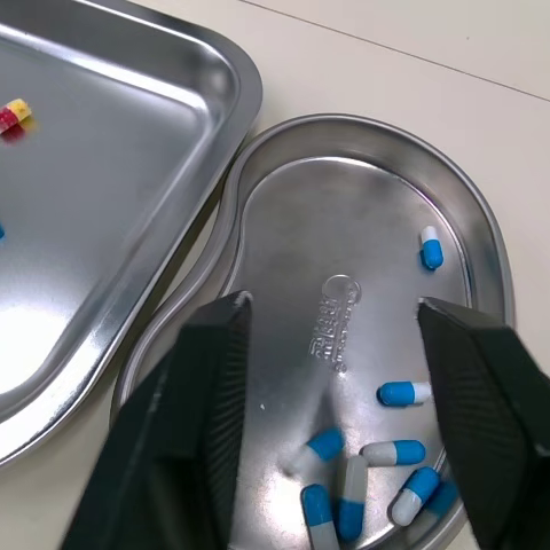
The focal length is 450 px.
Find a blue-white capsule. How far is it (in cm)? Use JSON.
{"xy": [406, 452], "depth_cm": 15.1}
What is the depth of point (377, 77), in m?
0.25
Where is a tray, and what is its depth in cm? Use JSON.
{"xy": [146, 100], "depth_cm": 21.5}
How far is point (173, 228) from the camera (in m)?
0.16
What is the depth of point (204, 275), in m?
0.16
